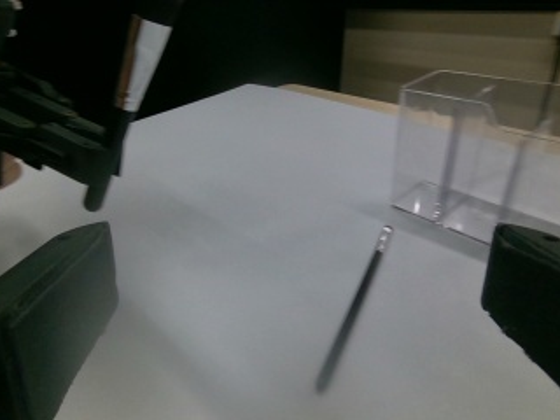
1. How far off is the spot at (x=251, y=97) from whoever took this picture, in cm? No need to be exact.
61 cm
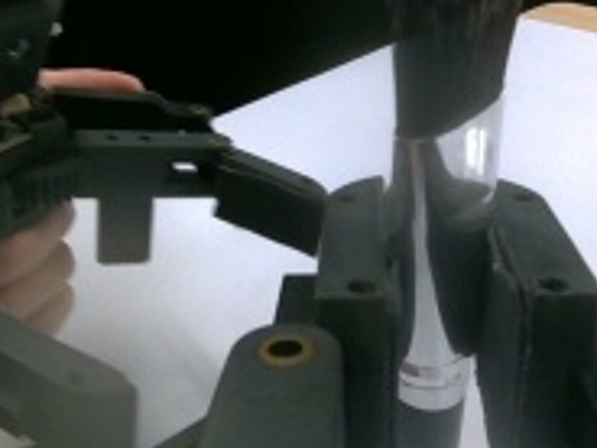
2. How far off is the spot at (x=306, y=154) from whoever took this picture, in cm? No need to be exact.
46 cm
